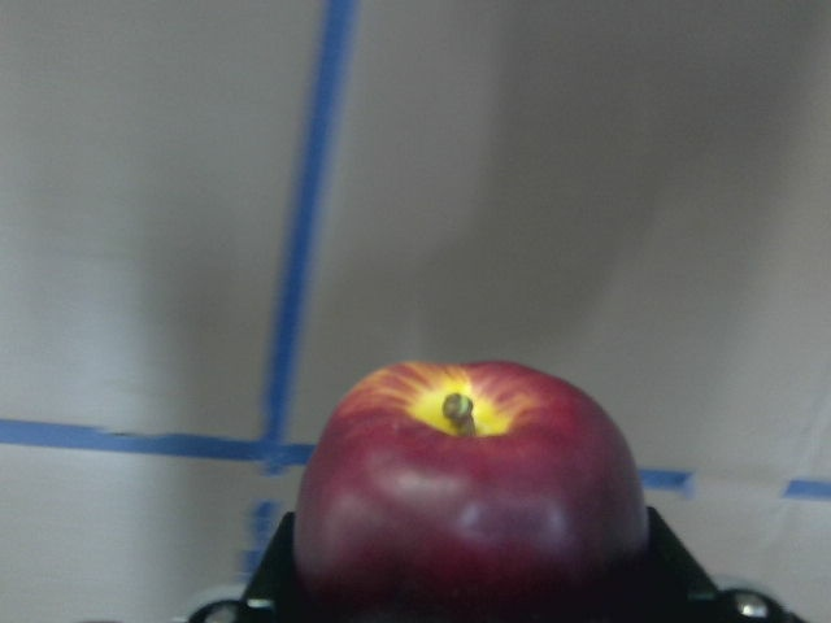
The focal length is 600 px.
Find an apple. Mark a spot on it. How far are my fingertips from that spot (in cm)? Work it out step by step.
Where the fingertips would meet: at (465, 529), depth ~ 16.0 cm
Apple: at (471, 492), depth ~ 12.3 cm
Ahead = object depth - fingertip depth = 12.3 - 16.0 = -3.7 cm
Right of the fingertips ~ -0.2 cm
Down from the fingertips ~ -2.1 cm
Straight-line distance = sqrt(ahead**2 + right**2 + down**2) = sqrt((-3.7)**2 + (-0.2)**2 + (-2.1)**2) = 4.3 cm
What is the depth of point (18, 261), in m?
0.210
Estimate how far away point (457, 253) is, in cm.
23.2
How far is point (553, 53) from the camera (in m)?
0.214
